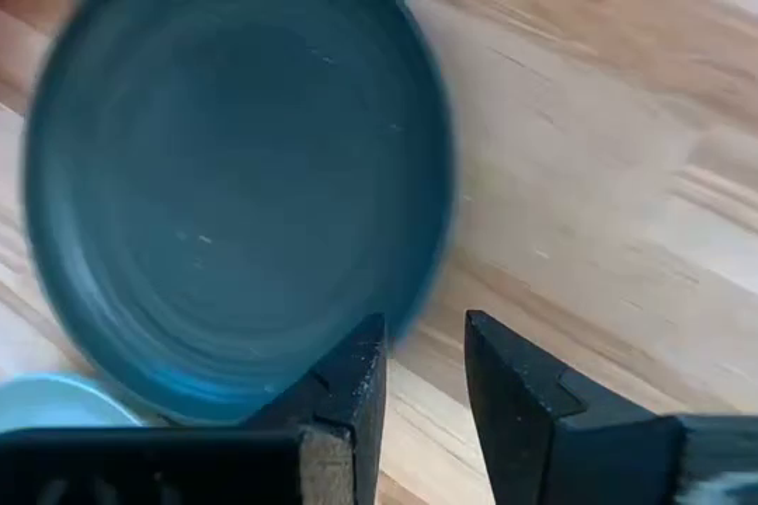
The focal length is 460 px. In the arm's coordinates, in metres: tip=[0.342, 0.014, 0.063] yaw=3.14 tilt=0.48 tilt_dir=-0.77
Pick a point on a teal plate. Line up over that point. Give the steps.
Teal plate: at (240, 174)
Where the gripper would land: (474, 296)
Error right in the image: about -0.100 m
Error up in the image: about 0.050 m
Image right, in the arm's axes = (cos(yaw), sin(yaw)) = (cos(3.14), sin(3.14)) = (-1.000, 0.002)
Image up, in the arm's axes = (-sin(yaw), cos(yaw)) = (-0.002, -1.000)
Move = error right * image right + error up * image up = -0.100 * (-1.000, 0.002) + 0.050 * (-0.002, -1.000) = (0.100, -0.050) m
Goal = tip + move = (0.342, 0.014) + (0.100, -0.050) = (0.442, -0.036) m
Distance to move = sqrt(0.100^2 + (-0.050)^2) = 0.112 m
Lined up already (within 0.02 m)? 0.112 >= 0.02, so no
